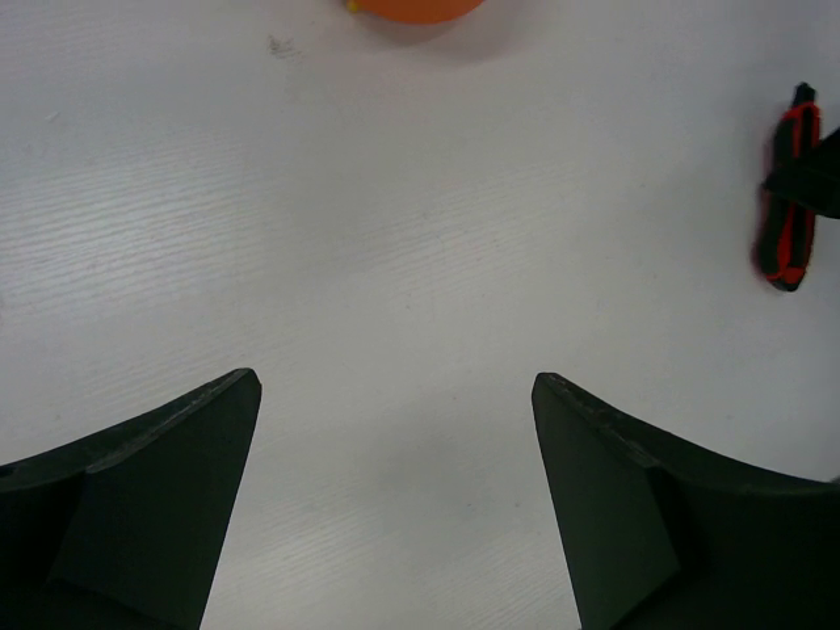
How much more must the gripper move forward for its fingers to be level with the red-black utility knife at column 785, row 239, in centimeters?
21.5
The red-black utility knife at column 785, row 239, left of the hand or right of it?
right
